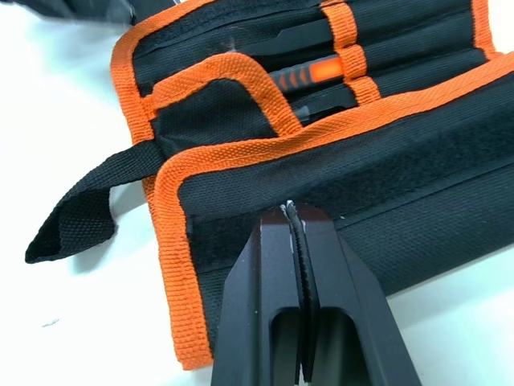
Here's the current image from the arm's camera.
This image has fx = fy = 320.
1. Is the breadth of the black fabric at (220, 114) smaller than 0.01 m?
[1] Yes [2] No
2
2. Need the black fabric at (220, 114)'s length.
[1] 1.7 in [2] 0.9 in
1
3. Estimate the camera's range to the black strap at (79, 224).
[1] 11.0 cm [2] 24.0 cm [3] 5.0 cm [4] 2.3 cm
1
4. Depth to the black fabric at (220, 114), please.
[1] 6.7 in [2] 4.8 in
2
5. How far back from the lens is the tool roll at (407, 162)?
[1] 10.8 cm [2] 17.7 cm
1
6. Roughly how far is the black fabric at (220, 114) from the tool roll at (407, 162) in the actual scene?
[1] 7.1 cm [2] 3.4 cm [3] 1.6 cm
1
